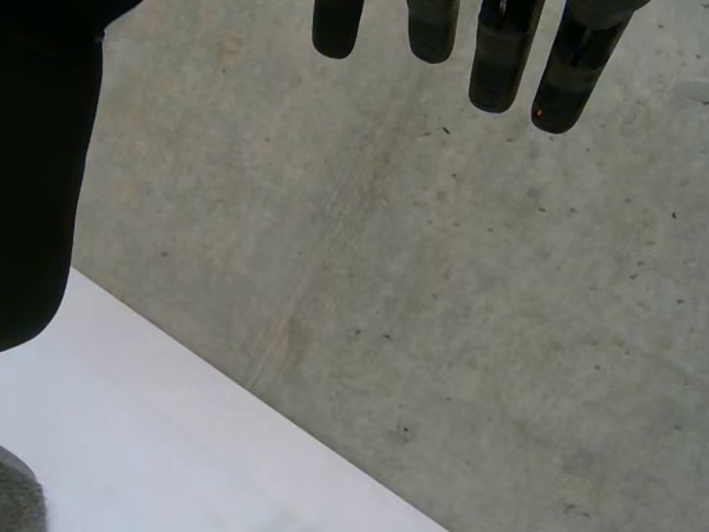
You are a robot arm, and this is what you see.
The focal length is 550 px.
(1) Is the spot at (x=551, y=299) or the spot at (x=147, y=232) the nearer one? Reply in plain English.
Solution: The spot at (x=551, y=299) is closer to the camera.
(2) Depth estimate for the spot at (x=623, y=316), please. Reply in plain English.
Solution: It's about 61.7cm away.
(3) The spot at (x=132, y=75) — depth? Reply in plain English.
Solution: Estimated at 80.6cm.
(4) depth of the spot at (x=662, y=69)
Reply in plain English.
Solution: Its depth is about 60.5cm.
